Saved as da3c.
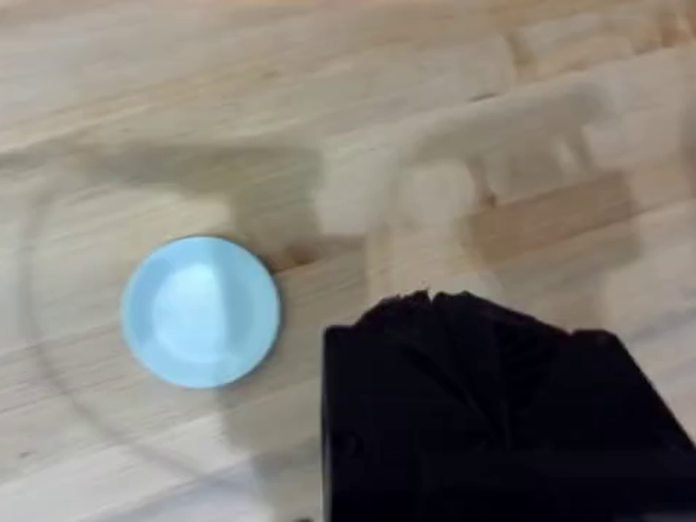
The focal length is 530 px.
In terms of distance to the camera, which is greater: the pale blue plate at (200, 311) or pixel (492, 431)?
My answer is the pale blue plate at (200, 311).
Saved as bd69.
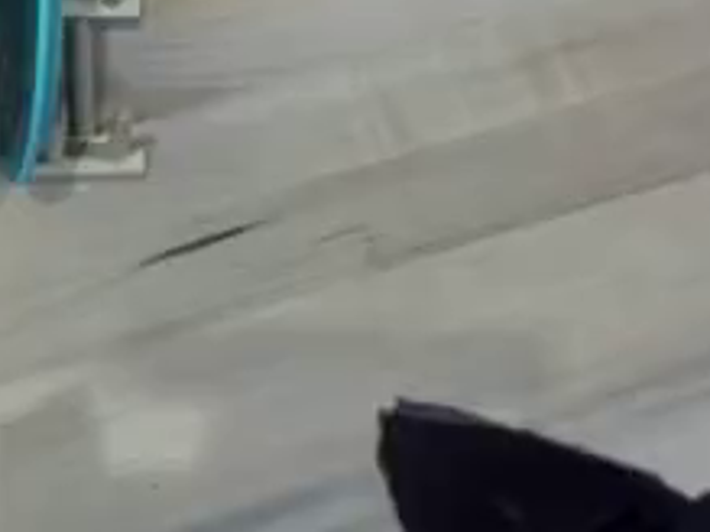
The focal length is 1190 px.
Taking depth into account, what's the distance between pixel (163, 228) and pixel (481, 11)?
Just about 17.3cm.
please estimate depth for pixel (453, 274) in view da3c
Estimated at 45.2cm.
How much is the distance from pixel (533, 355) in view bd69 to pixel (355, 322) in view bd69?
The distance is about 7.8cm.
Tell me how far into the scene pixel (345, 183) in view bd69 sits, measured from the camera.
Maybe 52.4cm.
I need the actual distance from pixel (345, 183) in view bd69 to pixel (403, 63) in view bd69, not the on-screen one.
6.1cm
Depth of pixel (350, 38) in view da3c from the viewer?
Approximately 41.4cm.
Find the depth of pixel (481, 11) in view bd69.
It's 55.6cm away.
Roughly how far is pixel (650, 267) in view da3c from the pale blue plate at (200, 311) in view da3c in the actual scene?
Straight line: 40.4cm.
